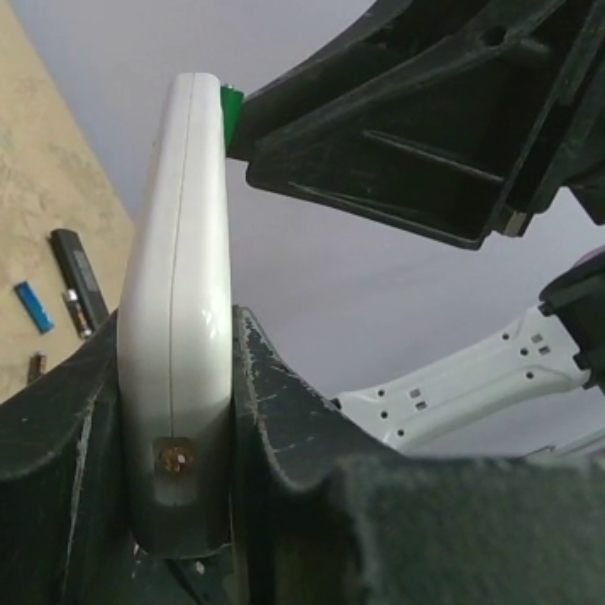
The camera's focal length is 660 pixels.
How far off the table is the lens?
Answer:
about 0.262 m
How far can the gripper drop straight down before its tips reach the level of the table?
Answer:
about 0.215 m
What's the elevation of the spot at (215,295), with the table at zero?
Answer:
about 0.237 m
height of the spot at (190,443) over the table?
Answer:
about 0.224 m
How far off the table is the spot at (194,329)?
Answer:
about 0.233 m
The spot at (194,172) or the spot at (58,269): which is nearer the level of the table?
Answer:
the spot at (58,269)
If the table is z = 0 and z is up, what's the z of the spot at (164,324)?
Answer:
about 0.230 m
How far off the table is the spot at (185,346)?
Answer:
about 0.232 m
